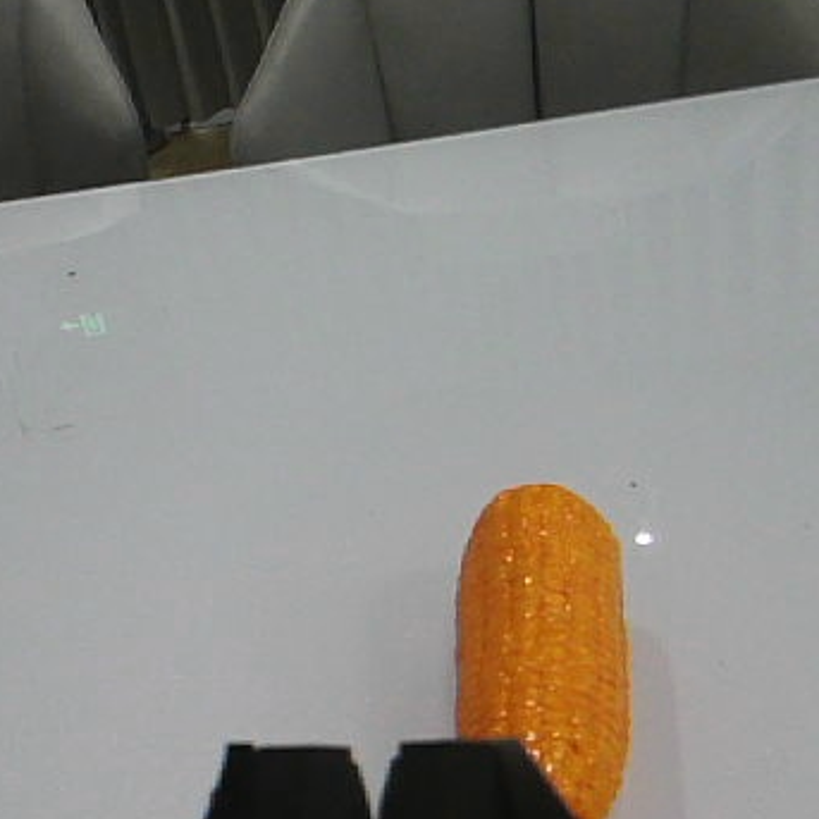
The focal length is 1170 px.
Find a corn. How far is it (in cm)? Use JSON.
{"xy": [543, 660], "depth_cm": 30.5}
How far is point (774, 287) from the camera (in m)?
0.55
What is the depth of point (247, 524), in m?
0.46
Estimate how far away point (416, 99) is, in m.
0.99
